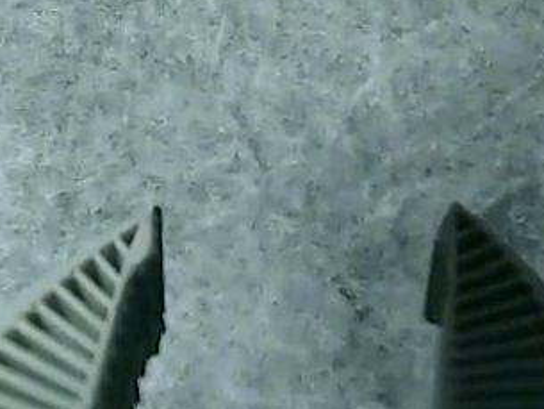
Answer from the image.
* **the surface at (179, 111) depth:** 20.5 cm.
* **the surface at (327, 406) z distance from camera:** 19.2 cm.
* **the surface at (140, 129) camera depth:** 20.5 cm.
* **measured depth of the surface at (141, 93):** 20.6 cm.
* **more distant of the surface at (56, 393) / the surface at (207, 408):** The surface at (207, 408).
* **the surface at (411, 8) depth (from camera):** 20.7 cm.
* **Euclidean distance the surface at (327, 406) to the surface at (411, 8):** 10.1 cm.
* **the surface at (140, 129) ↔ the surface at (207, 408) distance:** 7.0 cm.
